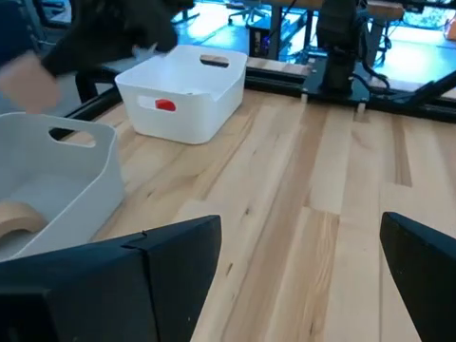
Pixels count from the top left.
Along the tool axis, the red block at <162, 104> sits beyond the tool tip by 12.8 inches.
